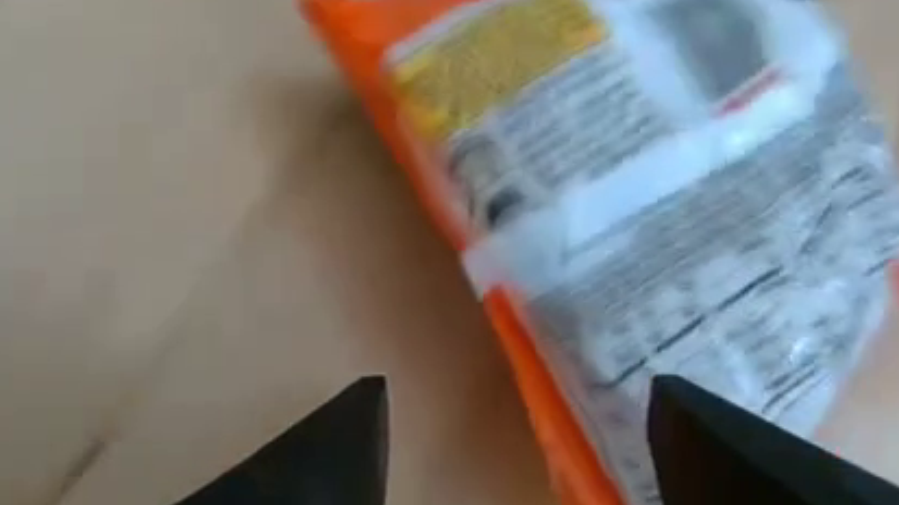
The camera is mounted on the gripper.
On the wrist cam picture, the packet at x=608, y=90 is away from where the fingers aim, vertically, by four centimetres up.
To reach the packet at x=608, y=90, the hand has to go right.
